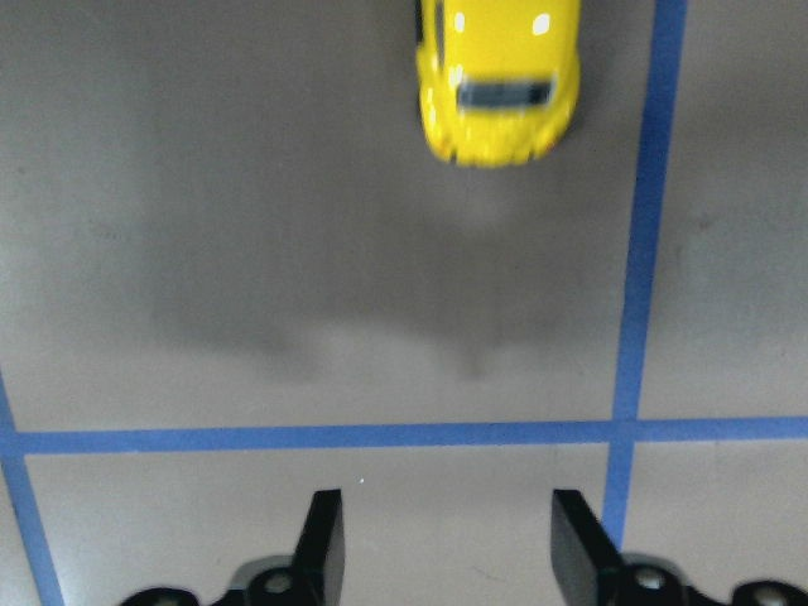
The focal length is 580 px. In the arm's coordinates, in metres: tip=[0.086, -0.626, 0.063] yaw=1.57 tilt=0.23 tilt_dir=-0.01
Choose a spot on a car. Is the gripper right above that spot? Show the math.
Car: pixel (498, 62)
Going straight down, the gripper lands at: (439, 396)
Offset right in the image ~ 0.013 m
Offset up in the image ~ 0.117 m
Image right, in the arm's axes = (cos(yaw), sin(yaw)) = (cos(1.57), sin(1.57)) = (0.001, 1.000)
Image up, in the arm's axes = (-sin(yaw), cos(yaw)) = (-1.000, 0.001)
Move = offset right * image right + offset up * image up = 0.013 * (0.001, 1.000) + 0.117 * (-1.000, 0.001) = (-0.117, 0.013) m
New position = tip + move = (0.086, -0.626) + (-0.117, 0.013) = (-0.031, -0.613) m
Length of the move = sqrt((-0.117)**2 + 0.013**2) = 0.118 m
Lined up (within 0.02 m)? 0.118 >= 0.02, so no
